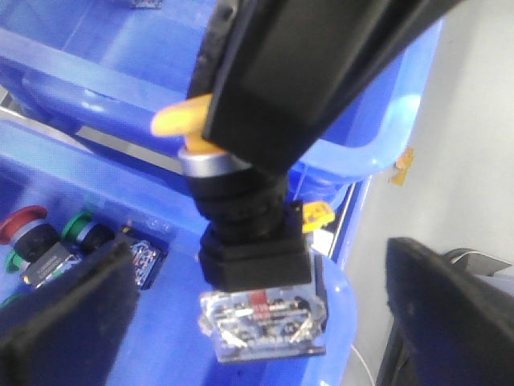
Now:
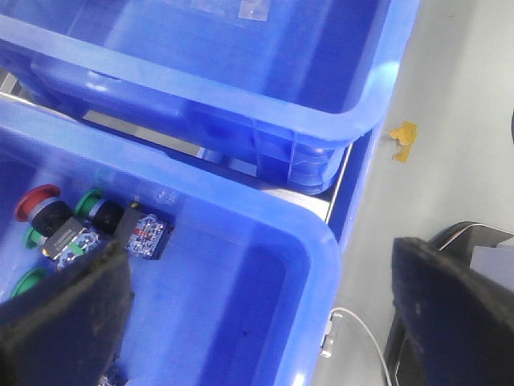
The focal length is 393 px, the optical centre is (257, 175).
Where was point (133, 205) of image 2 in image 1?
[125, 230]
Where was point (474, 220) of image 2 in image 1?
[470, 247]
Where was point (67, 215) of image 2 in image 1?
[53, 239]
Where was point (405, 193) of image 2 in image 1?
[402, 217]
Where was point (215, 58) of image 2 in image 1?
hidden
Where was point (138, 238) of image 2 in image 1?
hidden
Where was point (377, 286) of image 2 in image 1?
[370, 312]
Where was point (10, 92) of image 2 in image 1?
[1, 103]
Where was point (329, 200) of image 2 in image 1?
[334, 232]
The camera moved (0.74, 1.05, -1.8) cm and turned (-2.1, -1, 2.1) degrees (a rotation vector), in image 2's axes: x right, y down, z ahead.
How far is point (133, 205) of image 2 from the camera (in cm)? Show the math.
In image 1: (125, 230)
Lens distortion: small
Corrected for the turn = (125, 230) rotated by (2.1, 1, -2.1) degrees = (135, 220)
Shift in y = 220 - 205 = 15 px
Pixels from centre = 220 - 175 = 45 px
Depth = (focal length × move down - pixels from centre × move ahead) / shift = (393 × 1.05 - 45 × (-1.8)) / 15 = (412.65 - (-81)) / 15 = 493.65 / 15 = 32.9 cm
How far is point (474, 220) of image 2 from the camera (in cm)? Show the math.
In image 1: (470, 247)
Lens distortion: small
Corrected for the turn = (470, 247) rotated by (2.1, 1, -2.1) degrees = (480, 225)
Shift in x = 480 - 474 = 6 px, too small to triangulate
Depth by eye ≈ 109.5 cm
